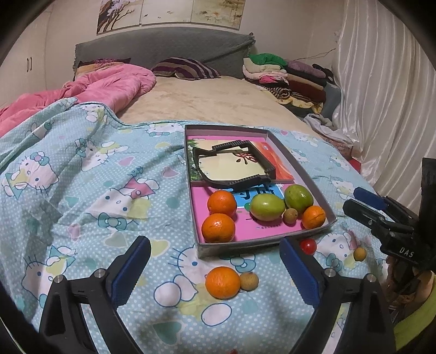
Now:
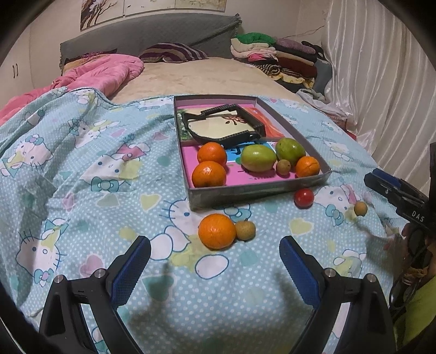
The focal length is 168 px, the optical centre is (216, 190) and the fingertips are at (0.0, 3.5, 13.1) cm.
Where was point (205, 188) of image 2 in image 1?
[214, 243]
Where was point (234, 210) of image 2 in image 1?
[240, 260]
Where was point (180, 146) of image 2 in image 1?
[189, 187]
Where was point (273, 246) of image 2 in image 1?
[273, 296]
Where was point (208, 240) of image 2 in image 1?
[215, 292]
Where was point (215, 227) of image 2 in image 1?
[222, 282]
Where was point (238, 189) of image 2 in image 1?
[246, 244]
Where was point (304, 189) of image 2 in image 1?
[308, 239]
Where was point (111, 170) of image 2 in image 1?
[119, 208]
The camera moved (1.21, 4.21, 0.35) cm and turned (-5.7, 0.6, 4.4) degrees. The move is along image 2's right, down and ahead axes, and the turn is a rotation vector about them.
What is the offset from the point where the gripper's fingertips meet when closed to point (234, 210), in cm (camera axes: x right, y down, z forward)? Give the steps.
In image 1: (240, 260)
Lens distortion: too large to triangulate
Depth by eye ≈ 20.0 cm
Right of the camera = (x - centre x) · depth / focal length = (234 - 216) · 20.0 / 168 = 2.1 cm
Down from the camera = (y - centre y) · depth / focal length = (210 - 190) · 20.0 / 168 = 2.4 cm
Offset = (right, down, depth) - fingertips = (2.1, 2.4, 20.0) - (0.0, 3.5, 13.1) = (2.1, -1.1, 6.9) cm
Is that point where the fingertips would close? no
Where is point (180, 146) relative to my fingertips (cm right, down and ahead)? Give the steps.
In image 1: (189, 187)
Lens distortion: too large to triangulate
Depth by eye ≈ 22.7 cm
Right of the camera ≈ -5.1 cm
Down from the camera ≈ -6.2 cm
Offset = (right, down, depth) - fingertips = (-5.1, -6.2, 22.7) - (0.0, 3.5, 13.1) = (-5.1, -9.7, 9.6) cm
Is that point where the fingertips would close? no
